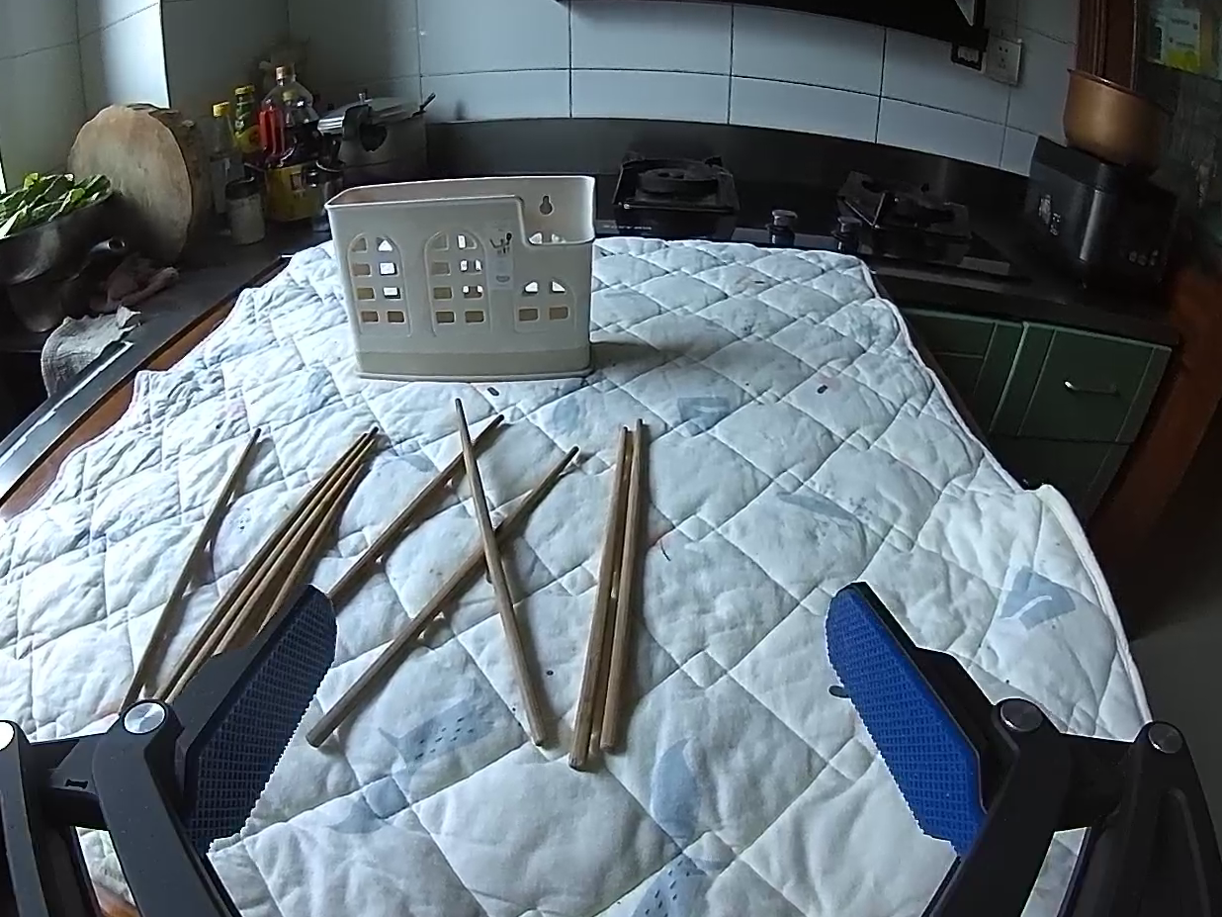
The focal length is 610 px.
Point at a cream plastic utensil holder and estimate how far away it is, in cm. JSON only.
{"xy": [465, 279], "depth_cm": 43.0}
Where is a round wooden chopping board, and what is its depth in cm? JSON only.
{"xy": [145, 149], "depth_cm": 70.9}
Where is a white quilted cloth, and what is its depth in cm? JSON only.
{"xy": [739, 869], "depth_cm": 17.8}
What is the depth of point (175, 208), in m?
0.759
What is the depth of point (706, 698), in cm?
24.7
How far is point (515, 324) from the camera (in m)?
0.453
